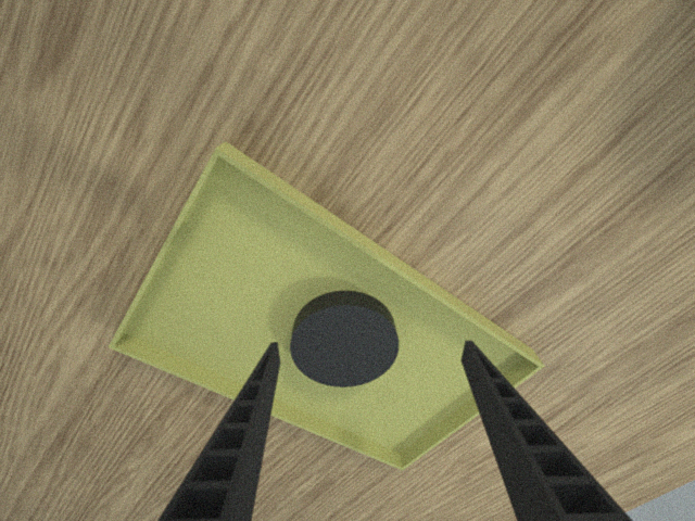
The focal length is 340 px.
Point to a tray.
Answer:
(258, 296)

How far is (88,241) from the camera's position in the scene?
159 millimetres

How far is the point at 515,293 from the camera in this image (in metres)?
0.183

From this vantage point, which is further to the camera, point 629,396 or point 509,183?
point 629,396

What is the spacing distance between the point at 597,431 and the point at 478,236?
0.198 meters

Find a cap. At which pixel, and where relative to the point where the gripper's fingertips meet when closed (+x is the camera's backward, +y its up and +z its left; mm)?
(344, 339), offset (-44, -5, 11)

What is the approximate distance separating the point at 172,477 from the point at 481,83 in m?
0.323

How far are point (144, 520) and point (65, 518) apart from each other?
0.205 feet

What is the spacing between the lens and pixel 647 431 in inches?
9.74

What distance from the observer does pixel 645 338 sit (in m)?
0.202

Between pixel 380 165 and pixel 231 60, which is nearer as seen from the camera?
pixel 231 60

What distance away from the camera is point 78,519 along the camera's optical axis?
27.8 centimetres

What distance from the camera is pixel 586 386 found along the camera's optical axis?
0.221 metres

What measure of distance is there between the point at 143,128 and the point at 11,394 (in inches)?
7.75

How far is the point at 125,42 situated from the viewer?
0.122m

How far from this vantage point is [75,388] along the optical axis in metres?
0.205

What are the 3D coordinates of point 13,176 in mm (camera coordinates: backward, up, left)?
(-144, 36, 143)

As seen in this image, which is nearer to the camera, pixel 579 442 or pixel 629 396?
pixel 629 396

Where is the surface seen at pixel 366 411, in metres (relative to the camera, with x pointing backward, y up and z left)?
(-0.221, -0.100, -0.013)
